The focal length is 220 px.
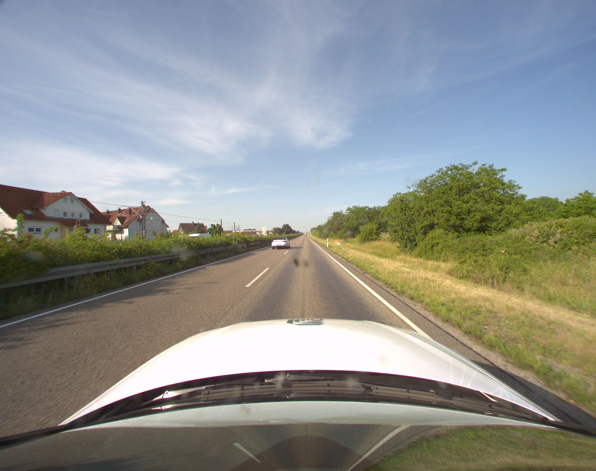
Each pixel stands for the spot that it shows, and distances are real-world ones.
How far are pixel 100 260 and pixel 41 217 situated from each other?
4441 cm

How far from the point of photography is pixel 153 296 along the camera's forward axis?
19.1ft

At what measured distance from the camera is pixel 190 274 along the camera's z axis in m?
9.42

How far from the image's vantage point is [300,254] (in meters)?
17.9

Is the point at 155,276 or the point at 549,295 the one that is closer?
the point at 549,295

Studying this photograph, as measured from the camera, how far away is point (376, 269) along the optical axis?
9498 millimetres

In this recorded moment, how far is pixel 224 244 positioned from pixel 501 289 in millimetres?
16160

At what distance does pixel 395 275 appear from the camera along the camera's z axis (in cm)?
831

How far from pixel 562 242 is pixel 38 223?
198 feet

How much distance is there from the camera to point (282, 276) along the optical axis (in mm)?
8381

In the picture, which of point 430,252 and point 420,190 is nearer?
point 430,252

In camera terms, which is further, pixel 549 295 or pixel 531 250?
pixel 531 250

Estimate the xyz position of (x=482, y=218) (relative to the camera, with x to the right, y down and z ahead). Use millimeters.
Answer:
(19473, -1726, 24133)

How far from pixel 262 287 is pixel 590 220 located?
2251cm

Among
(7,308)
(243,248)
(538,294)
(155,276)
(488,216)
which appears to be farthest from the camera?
(488,216)

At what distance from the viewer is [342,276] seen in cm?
814

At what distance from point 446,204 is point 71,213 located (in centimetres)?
6002

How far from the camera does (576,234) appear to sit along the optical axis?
46.1 ft

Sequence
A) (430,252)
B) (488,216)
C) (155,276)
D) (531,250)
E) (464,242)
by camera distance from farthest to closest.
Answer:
(488,216)
(430,252)
(464,242)
(531,250)
(155,276)

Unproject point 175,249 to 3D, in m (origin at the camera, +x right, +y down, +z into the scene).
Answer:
(-6.47, 0.75, 11.42)

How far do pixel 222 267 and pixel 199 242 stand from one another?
3.75 meters

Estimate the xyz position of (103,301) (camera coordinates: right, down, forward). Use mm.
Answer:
(-4811, 1616, 5396)

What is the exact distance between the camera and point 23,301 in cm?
509
